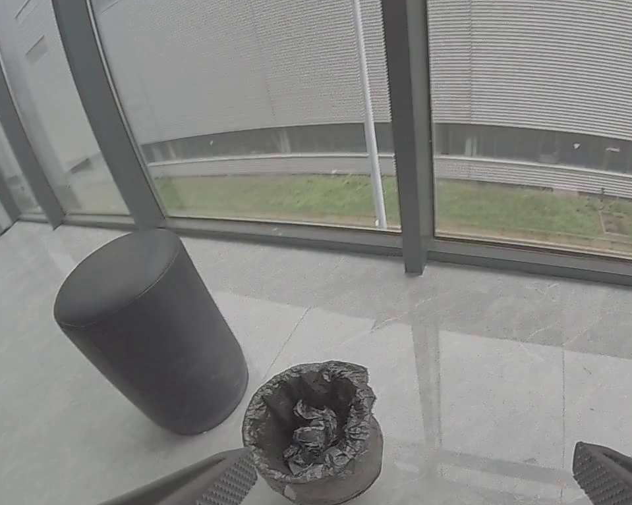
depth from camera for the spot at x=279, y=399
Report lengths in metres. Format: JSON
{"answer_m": 0.642}
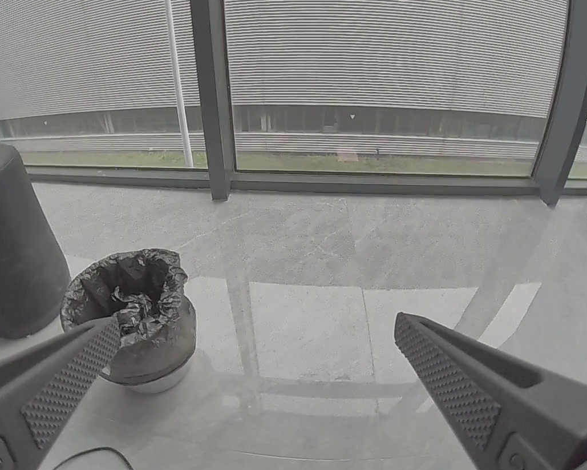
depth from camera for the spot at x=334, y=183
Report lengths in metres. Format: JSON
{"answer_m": 1.187}
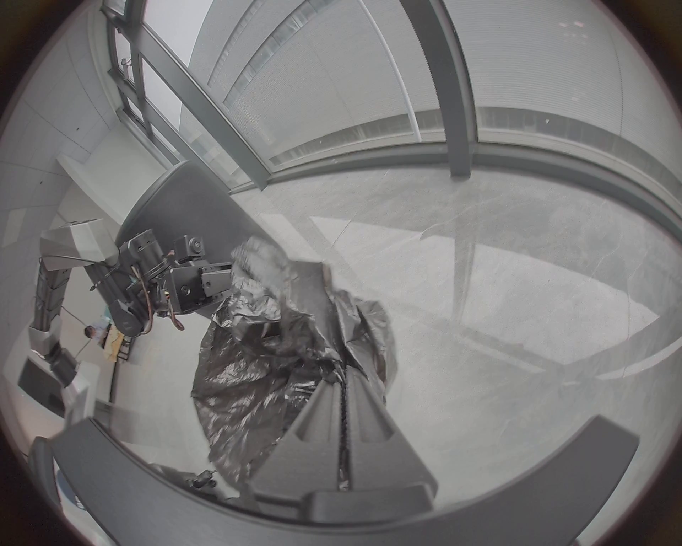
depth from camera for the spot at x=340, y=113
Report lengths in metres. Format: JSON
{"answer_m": 0.643}
